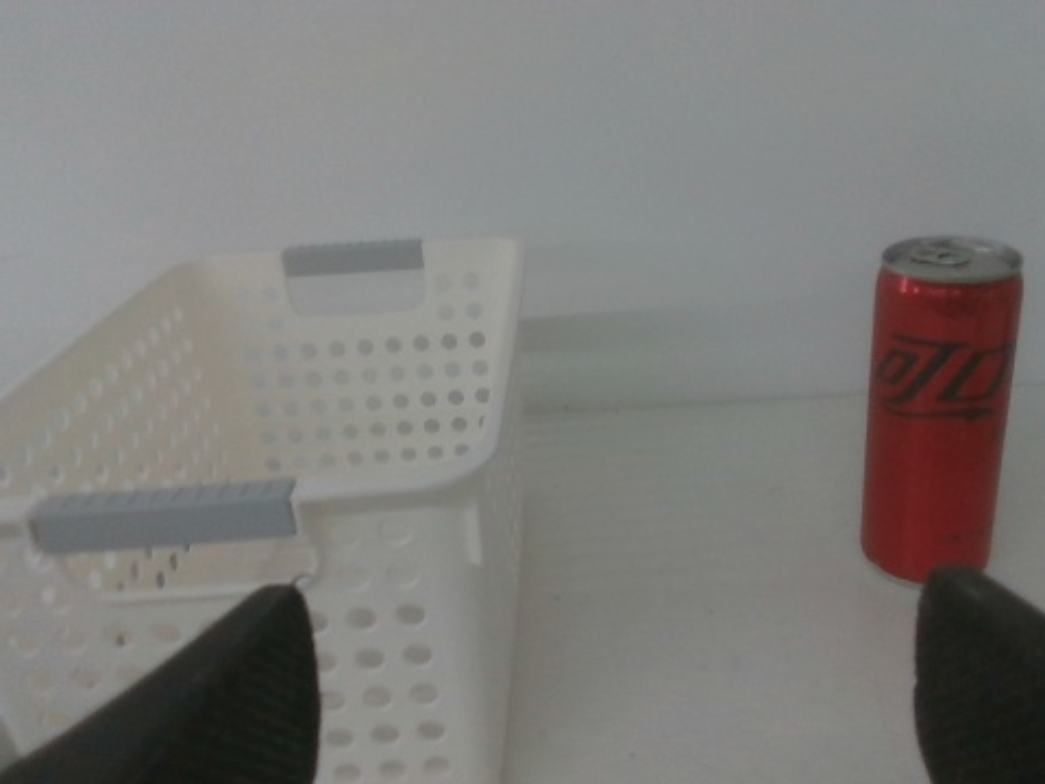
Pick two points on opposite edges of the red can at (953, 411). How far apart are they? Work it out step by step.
Physical size ~ 5.4 cm
Edge pixels: (870, 404), (1007, 416)
Size in pixels = sqrt((1007 - 870)**2 + (416 - 404)**2) = 138 px
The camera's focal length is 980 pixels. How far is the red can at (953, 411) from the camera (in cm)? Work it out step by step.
Distance from the camera = focal length * physical size / size in pixels = 980 * 5.4 / 138 = 38.3 cm
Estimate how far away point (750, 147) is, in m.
0.580
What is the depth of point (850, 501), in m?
0.519
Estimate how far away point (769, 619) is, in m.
0.433
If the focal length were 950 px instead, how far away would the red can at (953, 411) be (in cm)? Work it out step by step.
Distance from the camera = focal length * physical size / size in pixels = 950 * 5.4 / 138 = 37.2 cm
